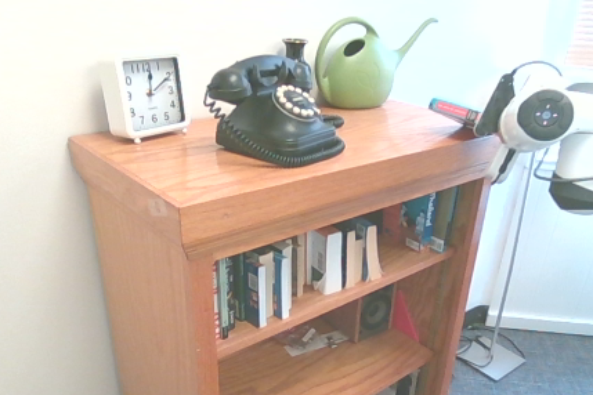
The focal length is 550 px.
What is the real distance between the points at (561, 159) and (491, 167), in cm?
14.5
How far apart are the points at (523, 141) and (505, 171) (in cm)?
16.1
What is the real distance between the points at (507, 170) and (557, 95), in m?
0.205
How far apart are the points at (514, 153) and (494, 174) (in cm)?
4.6
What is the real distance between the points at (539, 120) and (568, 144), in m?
0.078
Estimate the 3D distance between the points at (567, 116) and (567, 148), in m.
0.072
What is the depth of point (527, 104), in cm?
74.4
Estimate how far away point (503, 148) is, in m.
0.917
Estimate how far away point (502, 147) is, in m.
0.918
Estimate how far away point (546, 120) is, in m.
0.735
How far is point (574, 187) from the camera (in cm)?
77.7
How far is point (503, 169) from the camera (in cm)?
90.8
